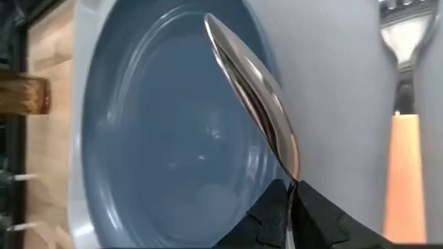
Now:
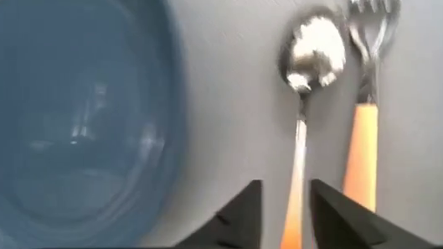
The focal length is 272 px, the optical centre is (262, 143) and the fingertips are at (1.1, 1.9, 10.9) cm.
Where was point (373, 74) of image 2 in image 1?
[409, 80]
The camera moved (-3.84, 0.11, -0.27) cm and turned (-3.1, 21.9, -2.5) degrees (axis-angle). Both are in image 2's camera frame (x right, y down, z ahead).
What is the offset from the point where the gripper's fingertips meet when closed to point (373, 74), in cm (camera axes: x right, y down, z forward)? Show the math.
Match in image 1: (409, 80)
Lens distortion: small
Corrected for the turn = (409, 80) rotated by (3.1, -21.9, 2.5) degrees = (296, 76)
Disparity in x = 296 - 373 = -77 px
Pixels from centre = 296 - 262 = 34 px
Depth = (focal length * move right - pixels from centre * move ahead) / disparity = (272 * (-3.84) - 34 * (-0.27)) / (-77) = (-1044.48 - (-9.18)) / (-77) = -1035.3 / (-77) = 13.4 cm
Right of the camera = (x - centre x) * depth / focal length = (373 - 262) * 13.4 / 272 = 5.5 cm
Down from the camera = (y - centre y) * depth / focal length = (74 - 143) * 13.4 / 272 = -3.4 cm
From the fingertips = (right, down, depth) - fingertips = (5.5, -3.4, 13.4) - (1.1, 1.9, 10.9) = (4.4, -5.3, 2.5) cm
Between the fingers? no
